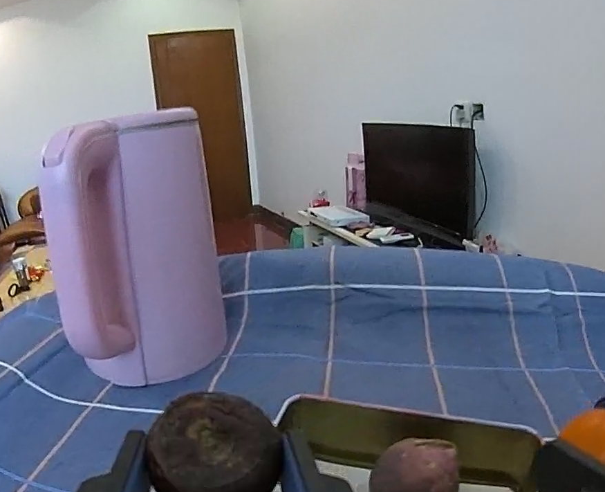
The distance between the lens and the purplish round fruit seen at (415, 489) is 16.1 centimetres.
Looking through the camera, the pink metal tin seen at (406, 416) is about 20.9 centimetres away.
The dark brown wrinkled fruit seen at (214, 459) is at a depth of 9.2 centimetres.
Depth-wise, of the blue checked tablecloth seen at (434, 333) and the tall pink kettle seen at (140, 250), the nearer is the tall pink kettle.
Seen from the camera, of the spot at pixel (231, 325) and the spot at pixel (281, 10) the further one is the spot at pixel (281, 10).
